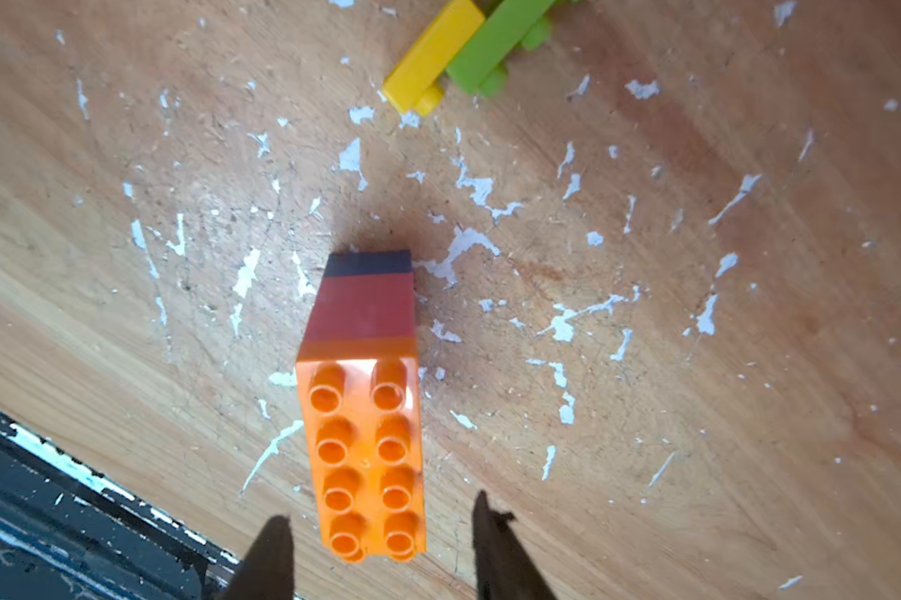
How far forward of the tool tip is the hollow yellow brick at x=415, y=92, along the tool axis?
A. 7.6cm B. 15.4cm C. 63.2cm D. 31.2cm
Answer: A
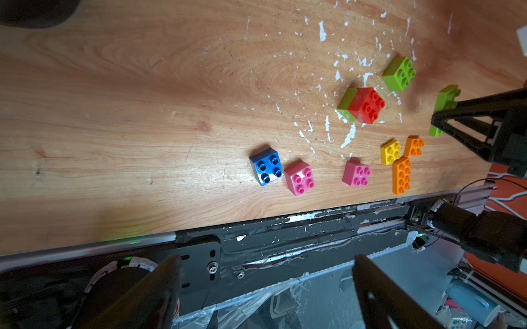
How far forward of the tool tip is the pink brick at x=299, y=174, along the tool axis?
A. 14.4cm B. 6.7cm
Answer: A
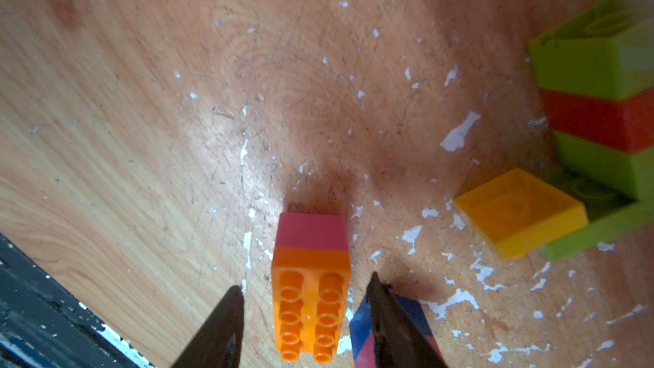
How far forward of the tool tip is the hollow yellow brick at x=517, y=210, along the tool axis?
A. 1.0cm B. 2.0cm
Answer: B
